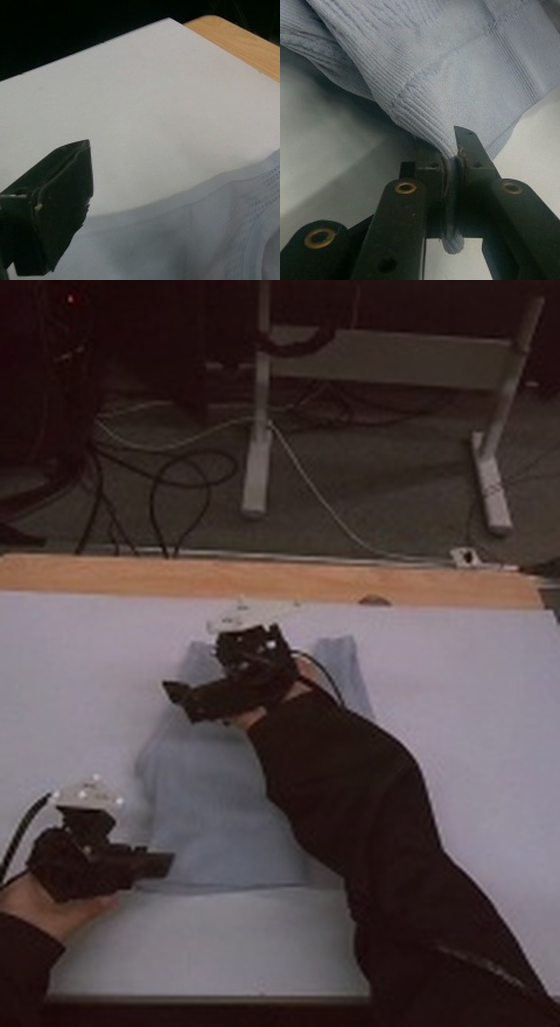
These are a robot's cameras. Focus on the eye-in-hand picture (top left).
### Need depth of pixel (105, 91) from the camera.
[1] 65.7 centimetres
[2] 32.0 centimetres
[2]

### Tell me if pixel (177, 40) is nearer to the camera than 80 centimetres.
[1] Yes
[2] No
[1]

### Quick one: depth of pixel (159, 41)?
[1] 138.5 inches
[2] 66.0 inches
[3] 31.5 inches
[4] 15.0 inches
[4]

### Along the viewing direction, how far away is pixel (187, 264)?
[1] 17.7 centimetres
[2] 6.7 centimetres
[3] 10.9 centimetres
[1]

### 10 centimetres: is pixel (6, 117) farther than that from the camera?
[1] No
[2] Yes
[2]

